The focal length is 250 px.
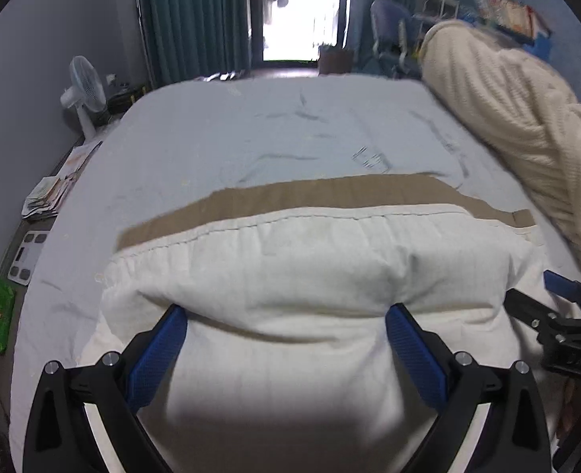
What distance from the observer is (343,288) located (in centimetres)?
11.1

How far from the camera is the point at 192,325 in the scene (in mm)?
115

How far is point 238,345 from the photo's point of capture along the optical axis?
112 mm

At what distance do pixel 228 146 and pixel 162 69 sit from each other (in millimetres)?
1886

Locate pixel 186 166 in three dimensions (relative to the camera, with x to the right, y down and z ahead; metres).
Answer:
(-0.169, -0.114, 0.362)

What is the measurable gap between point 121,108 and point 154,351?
2046 millimetres

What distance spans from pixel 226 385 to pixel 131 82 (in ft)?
7.706

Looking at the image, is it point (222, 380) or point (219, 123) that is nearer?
point (222, 380)

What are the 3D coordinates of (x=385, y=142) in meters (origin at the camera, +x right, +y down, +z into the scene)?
(0.188, -0.187, 0.434)

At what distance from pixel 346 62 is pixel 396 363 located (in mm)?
1891

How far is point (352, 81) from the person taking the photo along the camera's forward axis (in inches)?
25.11

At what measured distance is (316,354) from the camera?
4.31 inches

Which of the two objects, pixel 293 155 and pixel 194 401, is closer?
pixel 194 401

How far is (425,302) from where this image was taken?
114mm

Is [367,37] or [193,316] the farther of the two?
[367,37]

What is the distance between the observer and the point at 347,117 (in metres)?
0.488

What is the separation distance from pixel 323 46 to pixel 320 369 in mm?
1992

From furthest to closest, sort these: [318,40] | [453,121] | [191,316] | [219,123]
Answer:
[318,40] → [453,121] → [219,123] → [191,316]

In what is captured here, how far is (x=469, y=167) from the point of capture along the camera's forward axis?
414 mm

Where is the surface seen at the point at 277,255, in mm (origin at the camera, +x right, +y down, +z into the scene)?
(-6, 9, 112)

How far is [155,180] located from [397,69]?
1.354 m

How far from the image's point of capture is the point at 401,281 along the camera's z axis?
110 mm

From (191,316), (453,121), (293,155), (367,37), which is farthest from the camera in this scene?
(367,37)
